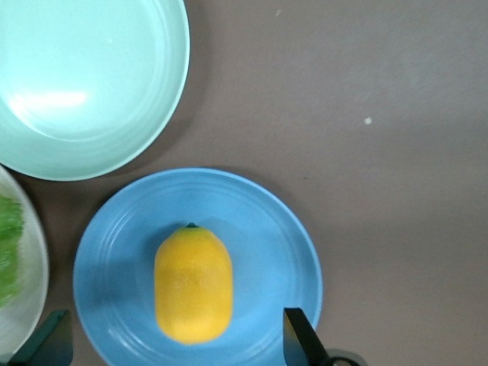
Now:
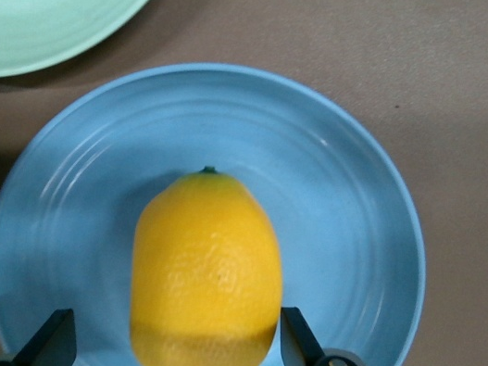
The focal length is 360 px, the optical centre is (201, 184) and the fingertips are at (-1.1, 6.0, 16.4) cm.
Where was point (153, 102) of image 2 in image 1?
[161, 185]
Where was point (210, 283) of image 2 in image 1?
[192, 285]
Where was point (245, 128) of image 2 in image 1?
[215, 196]
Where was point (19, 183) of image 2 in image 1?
[89, 236]
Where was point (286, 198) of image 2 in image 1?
[241, 233]
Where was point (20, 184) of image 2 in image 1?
[89, 236]
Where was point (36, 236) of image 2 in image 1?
[98, 263]
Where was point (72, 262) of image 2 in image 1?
[119, 277]
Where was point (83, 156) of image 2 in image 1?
[123, 216]
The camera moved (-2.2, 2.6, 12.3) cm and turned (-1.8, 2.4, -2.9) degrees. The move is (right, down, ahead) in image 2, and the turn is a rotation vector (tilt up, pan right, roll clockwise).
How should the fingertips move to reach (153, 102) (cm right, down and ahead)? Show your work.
In image 1: (161, 185)
Lens distortion: small
Corrected for the turn = (161, 185) rotated by (1.8, -2.4, 2.9) degrees = (146, 171)
Shift in y = 171 - 102 = 69 px
Pixels from centre = 171 - 184 = -13 px
Depth = (focal length * move down - pixels from centre * move ahead) / shift = (360 * 2.6 - (-13) * 12.3) / 69 = (936 - (-159.9)) / 69 = 1095.9 / 69 = 15.9 cm
Right of the camera = (x - centre x) * depth / focal length = (153 - 201) * 15.9 / 360 = -2.1 cm
Down from the camera = (y - centre y) * depth / focal length = (102 - 184) * 15.9 / 360 = -3.6 cm
From the fingertips = (right, down, depth) - fingertips = (-2.1, -3.6, 15.9) - (-1.1, 6.0, 16.4) = (-1.0, -9.6, -0.5) cm
Between the fingers? no
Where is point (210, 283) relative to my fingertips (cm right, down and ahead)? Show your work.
In image 1: (192, 285)
Lens distortion: small
Corrected for the turn = (192, 285) rotated by (1.8, -2.4, 2.9) degrees = (172, 272)
Shift in x = 172 - 210 = -38 px
Pixels from centre = 172 - 201 = -29 px
Depth = (focal length * move right - pixels from centre * move ahead) / shift = (360 * (-2.2) - (-29) * 12.3) / (-38) = (-792 - (-356.7)) / (-38) = -435.3 / (-38) = 11.5 cm
Right of the camera = (x - centre x) * depth / focal length = (210 - 201) * 11.5 / 360 = 0.3 cm
Down from the camera = (y - centre y) * depth / focal length = (283 - 184) * 11.5 / 360 = 3.2 cm
From the fingertips = (right, down, depth) - fingertips = (0.3, 3.2, 11.5) - (-1.1, 6.0, 16.4) = (1.4, -2.8, -4.9) cm
Between the fingers? no
